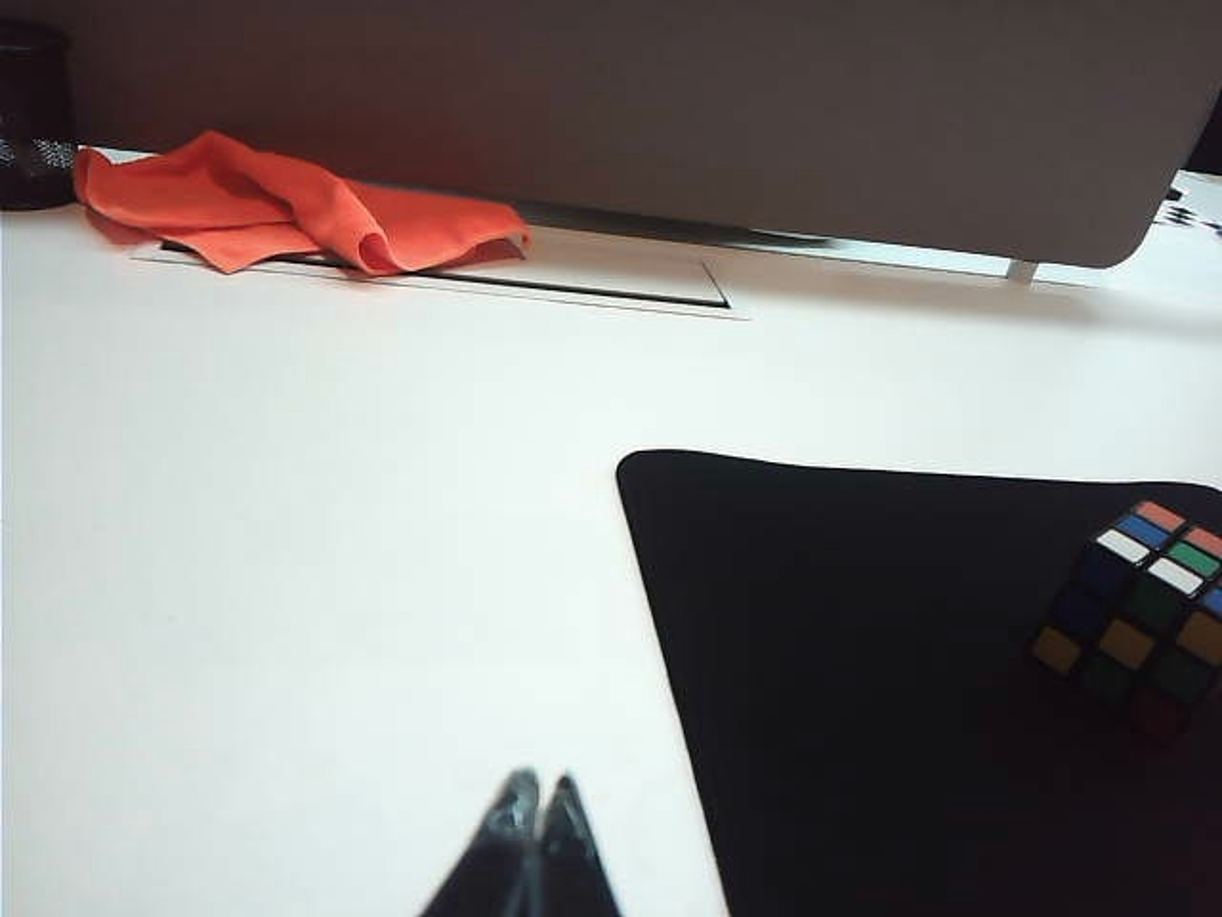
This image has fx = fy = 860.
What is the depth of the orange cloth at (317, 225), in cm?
55.9
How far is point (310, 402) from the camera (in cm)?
42.1
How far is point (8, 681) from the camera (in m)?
0.261
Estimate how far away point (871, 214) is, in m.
0.732
